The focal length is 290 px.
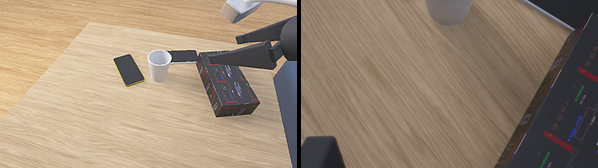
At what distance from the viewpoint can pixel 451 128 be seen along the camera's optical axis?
0.336 meters

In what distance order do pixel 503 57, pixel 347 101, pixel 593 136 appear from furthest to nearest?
pixel 503 57 > pixel 347 101 > pixel 593 136

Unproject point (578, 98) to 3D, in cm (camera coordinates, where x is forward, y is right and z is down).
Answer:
(28.5, 12.8, 1.5)

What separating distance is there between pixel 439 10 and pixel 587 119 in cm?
19.5

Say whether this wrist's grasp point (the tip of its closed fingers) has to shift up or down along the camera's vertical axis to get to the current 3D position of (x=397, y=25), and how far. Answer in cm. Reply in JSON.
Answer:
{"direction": "up", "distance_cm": 9.6}

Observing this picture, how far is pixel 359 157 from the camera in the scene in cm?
32.3

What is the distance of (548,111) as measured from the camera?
0.281 metres

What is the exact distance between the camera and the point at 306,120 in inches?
13.09

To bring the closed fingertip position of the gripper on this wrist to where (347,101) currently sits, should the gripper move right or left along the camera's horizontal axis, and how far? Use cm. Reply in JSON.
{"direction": "left", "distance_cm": 13.2}

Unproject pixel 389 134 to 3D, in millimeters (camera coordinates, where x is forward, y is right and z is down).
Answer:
(332, -70, 59)

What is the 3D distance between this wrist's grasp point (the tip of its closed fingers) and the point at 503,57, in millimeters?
290

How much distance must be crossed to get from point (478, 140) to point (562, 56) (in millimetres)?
136

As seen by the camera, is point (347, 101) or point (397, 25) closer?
point (347, 101)

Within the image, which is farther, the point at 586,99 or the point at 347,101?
the point at 347,101

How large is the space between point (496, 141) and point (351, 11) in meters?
0.247

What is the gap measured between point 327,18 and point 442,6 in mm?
158

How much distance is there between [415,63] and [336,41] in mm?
104

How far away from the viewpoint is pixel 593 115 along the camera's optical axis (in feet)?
0.923

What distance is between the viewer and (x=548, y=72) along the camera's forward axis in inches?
13.94

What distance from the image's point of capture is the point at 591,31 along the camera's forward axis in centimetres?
30.6

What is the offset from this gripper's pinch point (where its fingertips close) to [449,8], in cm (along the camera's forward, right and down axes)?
(23.5, -1.0, -10.4)

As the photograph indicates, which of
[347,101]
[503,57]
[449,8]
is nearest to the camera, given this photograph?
[449,8]

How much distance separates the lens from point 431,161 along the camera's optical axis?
32.5 cm

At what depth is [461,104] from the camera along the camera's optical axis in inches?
13.56

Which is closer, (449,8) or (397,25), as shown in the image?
(449,8)

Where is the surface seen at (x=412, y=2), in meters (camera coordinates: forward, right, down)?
(0.379, -0.049, -0.109)

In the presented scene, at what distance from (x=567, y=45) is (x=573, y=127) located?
109 mm
